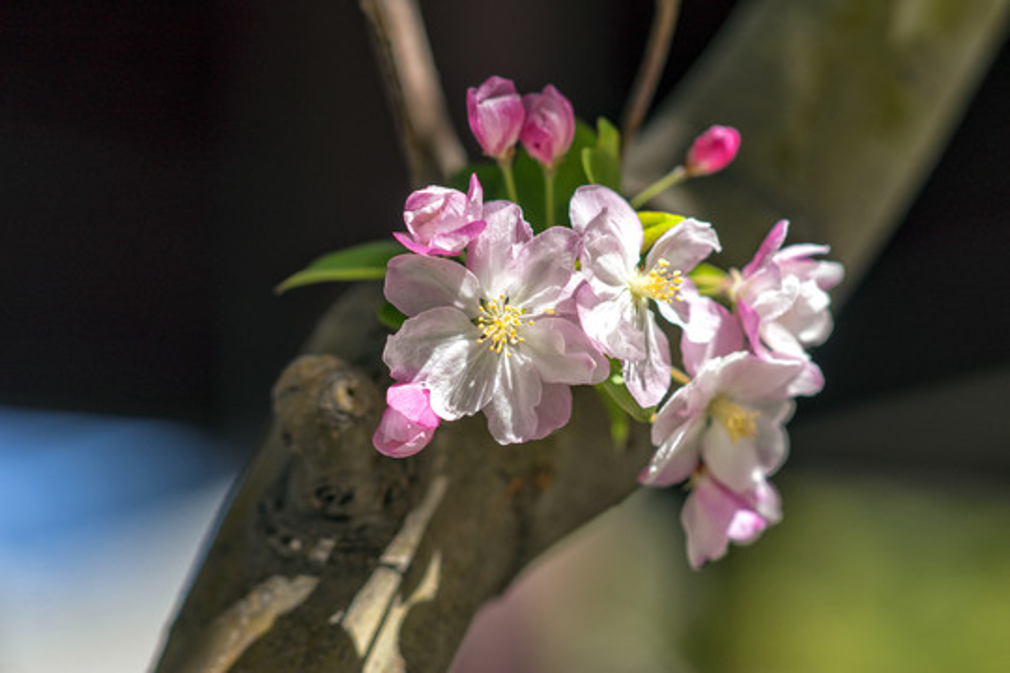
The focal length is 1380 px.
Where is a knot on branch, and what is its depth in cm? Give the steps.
Position in the image: (333, 462)
Edges: (322, 356), (343, 552)
Size in the image = √((343 - 322)² + (552 - 356)²) = 197 px
Real size ≈ 3.7 cm
Distance = focal length · real size / size in the image = 1380 · 3.7 / 197 = 25.9 cm
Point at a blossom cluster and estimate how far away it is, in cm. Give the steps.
Position in the image: (599, 320)
Edges: (397, 234), (790, 406)
Size in the image = √((790 - 397)² + (406 - 234)²) = 429 px
Real size ≈ 7.2 cm
Distance = focal length · real size / size in the image = 1380 · 7.2 / 429 = 23.2 cm
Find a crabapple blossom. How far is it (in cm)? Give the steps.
Position in the image: (494, 328)
Edges: (485, 206), (533, 438)
Size in the image = √((533 - 485)² + (438 - 206)²) = 237 px
Real size ≈ 3.9 cm
Distance = focal length · real size / size in the image = 1380 · 3.9 / 237 = 22.7 cm
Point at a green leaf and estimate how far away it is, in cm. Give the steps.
Position in the image: (346, 266)
Edges: (274, 288), (403, 249)
Size in the image = √((403 - 274)² + (288 - 249)²) = 135 px
Real size ≈ 2.6 cm
Distance = focal length · real size / size in the image = 1380 · 2.6 / 135 = 26.6 cm
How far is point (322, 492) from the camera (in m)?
0.260
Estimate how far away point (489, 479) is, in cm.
28.0
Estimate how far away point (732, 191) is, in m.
0.346
